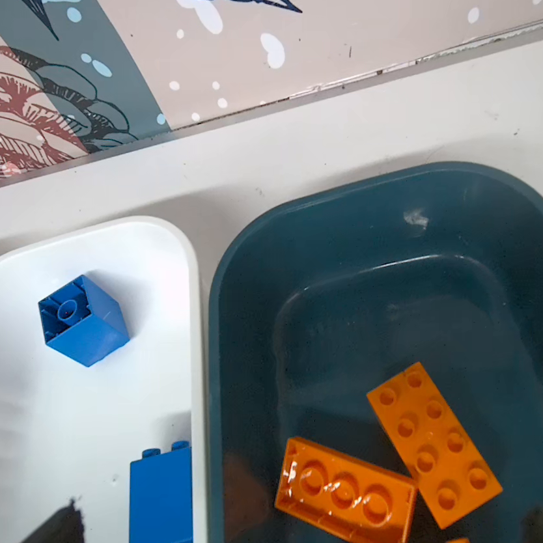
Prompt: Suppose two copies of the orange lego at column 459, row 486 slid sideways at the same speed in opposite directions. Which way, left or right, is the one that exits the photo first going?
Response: Right

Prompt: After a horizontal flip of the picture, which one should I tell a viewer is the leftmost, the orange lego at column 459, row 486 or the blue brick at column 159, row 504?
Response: The orange lego

